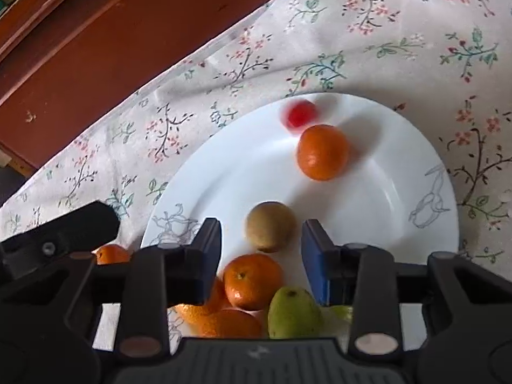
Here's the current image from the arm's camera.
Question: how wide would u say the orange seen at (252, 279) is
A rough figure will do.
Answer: around 0.03 m

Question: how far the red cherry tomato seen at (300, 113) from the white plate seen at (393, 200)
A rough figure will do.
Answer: around 0.09 m

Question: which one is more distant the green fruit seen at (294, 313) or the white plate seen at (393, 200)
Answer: the white plate

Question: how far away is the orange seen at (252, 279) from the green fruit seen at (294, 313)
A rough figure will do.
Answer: around 0.03 m

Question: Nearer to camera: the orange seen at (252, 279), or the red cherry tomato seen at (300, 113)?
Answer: the orange

